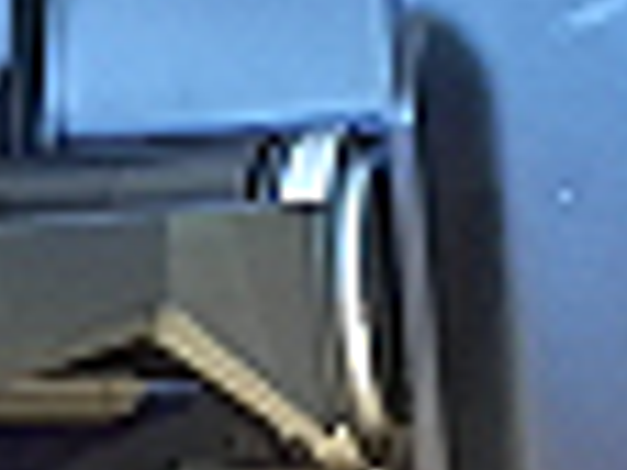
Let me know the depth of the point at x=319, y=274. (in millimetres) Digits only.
336

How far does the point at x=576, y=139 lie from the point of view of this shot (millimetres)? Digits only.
394

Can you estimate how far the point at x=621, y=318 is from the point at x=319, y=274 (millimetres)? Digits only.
123

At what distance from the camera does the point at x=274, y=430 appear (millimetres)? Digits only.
319

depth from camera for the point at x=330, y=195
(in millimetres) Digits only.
344

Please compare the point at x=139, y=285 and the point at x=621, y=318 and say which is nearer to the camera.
point at x=139, y=285

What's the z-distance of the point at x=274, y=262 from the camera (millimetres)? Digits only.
311

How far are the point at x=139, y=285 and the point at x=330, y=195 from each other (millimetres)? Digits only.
113

